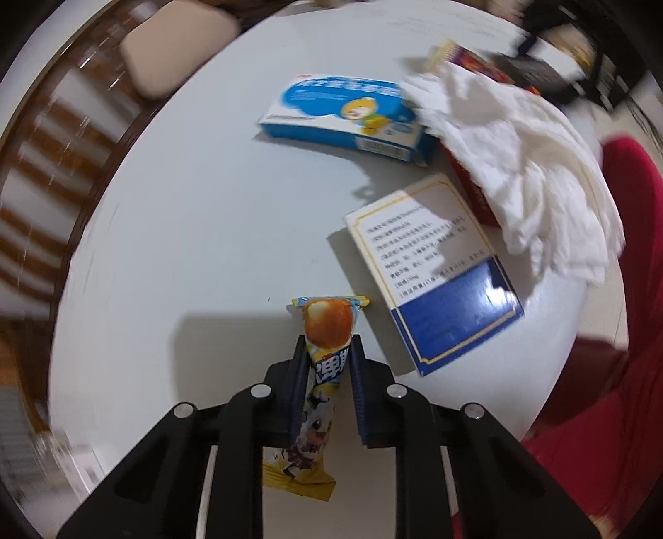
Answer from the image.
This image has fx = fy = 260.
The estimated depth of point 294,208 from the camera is 146 mm.
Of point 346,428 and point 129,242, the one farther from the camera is point 129,242.
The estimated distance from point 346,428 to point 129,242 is 229 mm.
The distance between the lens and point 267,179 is 155 mm.
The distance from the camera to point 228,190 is 160 mm.
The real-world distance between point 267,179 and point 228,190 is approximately 30 mm.
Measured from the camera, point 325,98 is 135 mm away.
